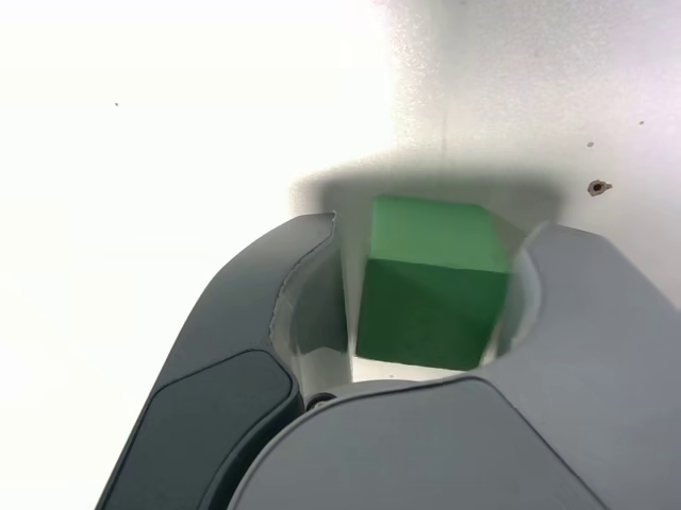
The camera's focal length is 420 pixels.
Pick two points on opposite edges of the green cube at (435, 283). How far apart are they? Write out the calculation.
Physical span ≈ 5.2 cm
Edge pixels: (426, 366), (444, 203)
Span in pixels = √((444 − 426)² + (366 − 203)²) = 164 px
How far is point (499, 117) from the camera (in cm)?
12.4
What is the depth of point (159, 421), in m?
0.07
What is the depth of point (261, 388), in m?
0.07
